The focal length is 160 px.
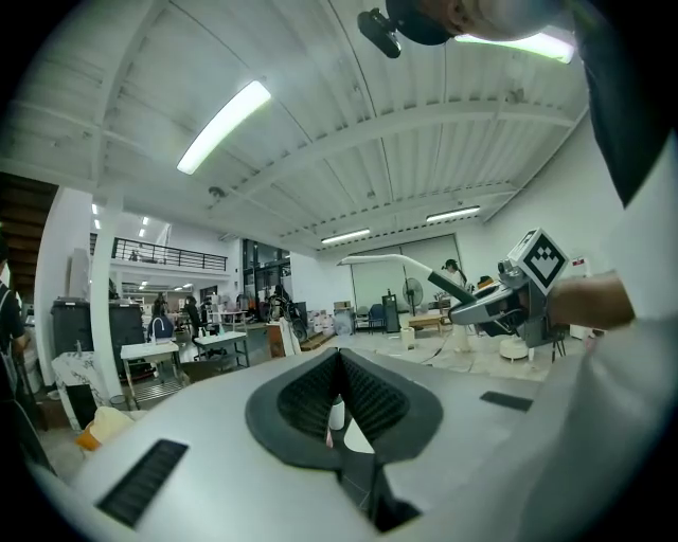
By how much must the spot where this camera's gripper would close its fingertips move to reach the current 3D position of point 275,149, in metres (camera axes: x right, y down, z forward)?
(-0.721, -1.454, 1.403)

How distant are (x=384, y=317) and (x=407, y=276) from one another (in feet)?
4.578

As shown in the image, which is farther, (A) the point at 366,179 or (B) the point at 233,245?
(B) the point at 233,245

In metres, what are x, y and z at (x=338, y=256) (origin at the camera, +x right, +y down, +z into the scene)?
(0.011, -0.473, 5.157)

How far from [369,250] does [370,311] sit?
1945 millimetres

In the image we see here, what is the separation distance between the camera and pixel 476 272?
12.974 ft

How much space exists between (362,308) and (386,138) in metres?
4.374

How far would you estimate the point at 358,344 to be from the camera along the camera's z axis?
144.17 inches

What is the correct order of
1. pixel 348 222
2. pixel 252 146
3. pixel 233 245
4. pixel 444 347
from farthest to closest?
pixel 233 245 → pixel 348 222 → pixel 444 347 → pixel 252 146

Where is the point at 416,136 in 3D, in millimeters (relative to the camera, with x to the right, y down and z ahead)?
(931, -1606, 1446)

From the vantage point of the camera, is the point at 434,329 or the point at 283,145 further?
the point at 434,329

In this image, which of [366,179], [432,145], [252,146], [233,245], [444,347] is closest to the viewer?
[252,146]

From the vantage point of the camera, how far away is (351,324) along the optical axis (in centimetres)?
469.2

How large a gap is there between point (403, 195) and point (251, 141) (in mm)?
2610

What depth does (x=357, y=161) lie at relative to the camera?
6.143 ft

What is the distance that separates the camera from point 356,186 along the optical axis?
2.443 meters

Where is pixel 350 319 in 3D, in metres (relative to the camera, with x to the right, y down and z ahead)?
(0.362, 1.451, 4.710)

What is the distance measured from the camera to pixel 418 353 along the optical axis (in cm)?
261.6

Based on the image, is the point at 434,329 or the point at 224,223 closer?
the point at 224,223

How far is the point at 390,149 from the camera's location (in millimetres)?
1680

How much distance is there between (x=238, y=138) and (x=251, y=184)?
0.666 metres

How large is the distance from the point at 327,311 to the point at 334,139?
14.856ft

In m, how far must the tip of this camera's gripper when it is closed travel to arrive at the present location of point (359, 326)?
5.152

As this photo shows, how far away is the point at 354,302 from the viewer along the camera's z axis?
4.984 m

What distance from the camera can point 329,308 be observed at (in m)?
5.042

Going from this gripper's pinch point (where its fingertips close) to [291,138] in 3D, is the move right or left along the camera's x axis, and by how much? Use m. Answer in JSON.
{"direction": "left", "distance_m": 0.507}

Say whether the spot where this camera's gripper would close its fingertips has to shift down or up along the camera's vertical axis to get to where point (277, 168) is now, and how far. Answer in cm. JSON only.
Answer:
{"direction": "up", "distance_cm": 129.6}
